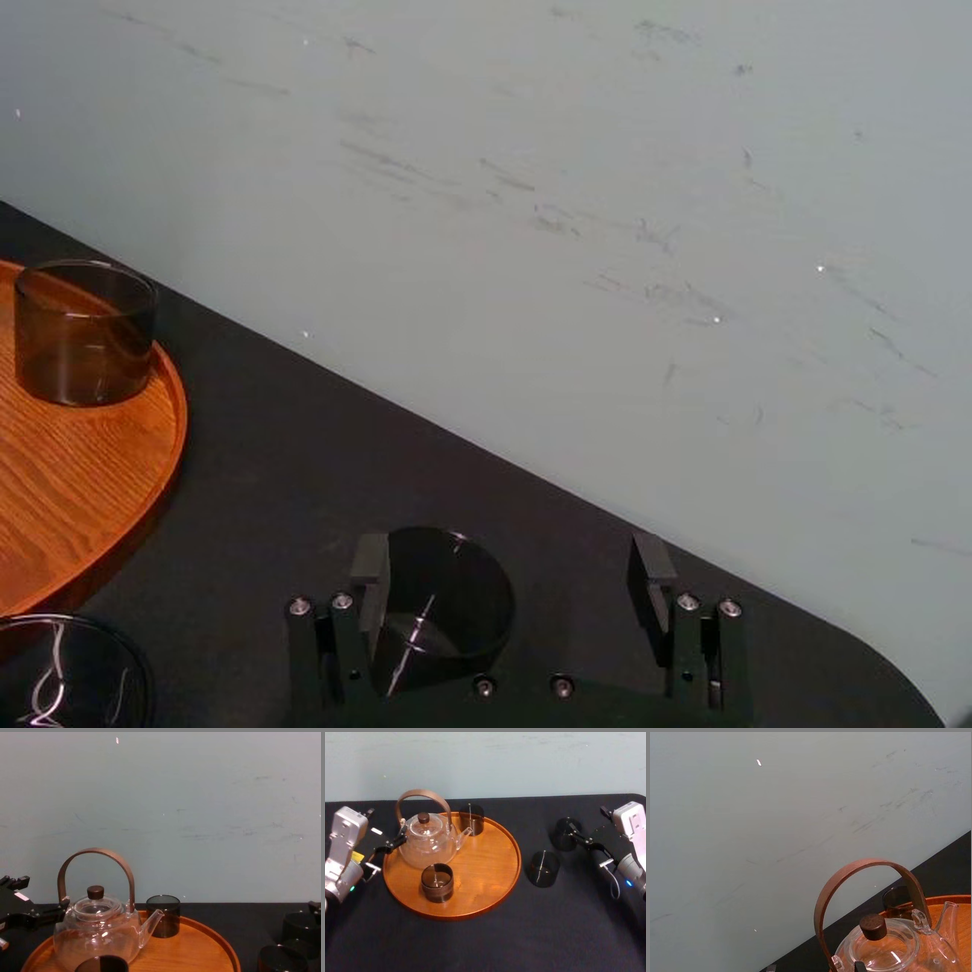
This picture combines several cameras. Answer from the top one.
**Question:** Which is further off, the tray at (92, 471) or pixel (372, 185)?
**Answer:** pixel (372, 185)

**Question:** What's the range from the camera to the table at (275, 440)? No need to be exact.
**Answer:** 372 mm

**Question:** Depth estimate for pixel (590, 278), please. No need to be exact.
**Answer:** 393 mm

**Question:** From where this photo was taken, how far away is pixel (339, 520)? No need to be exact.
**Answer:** 333 mm

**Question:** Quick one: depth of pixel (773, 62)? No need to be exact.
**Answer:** 323 mm

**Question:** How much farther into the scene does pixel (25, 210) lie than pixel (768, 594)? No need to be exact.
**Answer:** 101 mm

